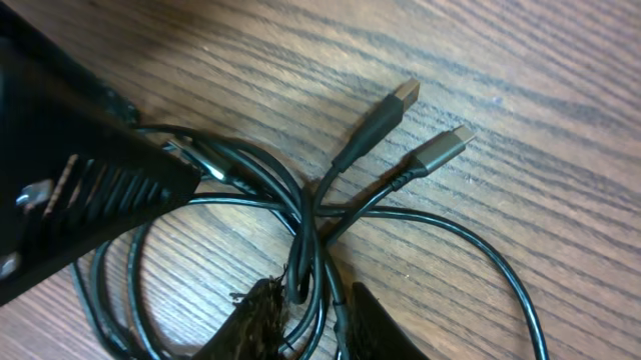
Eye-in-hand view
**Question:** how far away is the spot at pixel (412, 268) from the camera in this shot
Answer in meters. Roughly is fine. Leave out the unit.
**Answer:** 0.15

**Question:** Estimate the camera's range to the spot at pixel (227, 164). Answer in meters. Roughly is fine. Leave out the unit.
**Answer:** 0.14

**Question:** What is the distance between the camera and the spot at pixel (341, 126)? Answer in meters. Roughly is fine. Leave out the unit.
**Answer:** 0.15

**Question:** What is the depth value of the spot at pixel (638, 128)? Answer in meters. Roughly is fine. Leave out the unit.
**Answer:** 0.14

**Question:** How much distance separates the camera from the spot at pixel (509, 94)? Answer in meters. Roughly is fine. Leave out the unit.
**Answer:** 0.14

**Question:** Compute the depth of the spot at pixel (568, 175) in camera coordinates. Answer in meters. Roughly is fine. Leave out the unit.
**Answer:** 0.14

